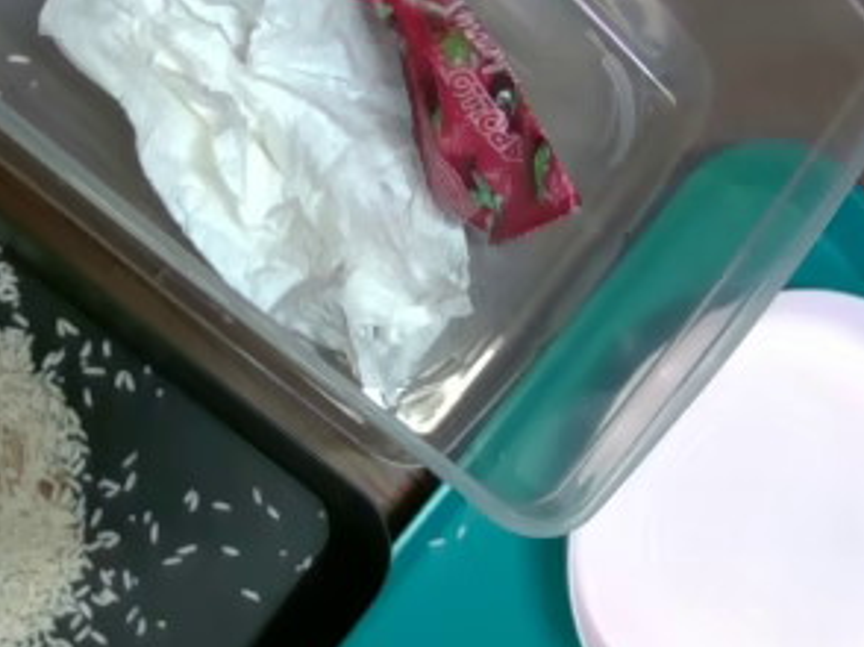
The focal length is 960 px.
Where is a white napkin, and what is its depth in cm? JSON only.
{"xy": [224, 33], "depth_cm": 28.6}
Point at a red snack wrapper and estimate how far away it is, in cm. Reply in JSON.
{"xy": [506, 192], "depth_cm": 28.8}
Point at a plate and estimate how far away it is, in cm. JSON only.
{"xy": [780, 566], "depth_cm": 37.8}
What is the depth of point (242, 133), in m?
0.291
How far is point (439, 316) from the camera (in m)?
0.318
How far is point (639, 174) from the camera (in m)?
0.346
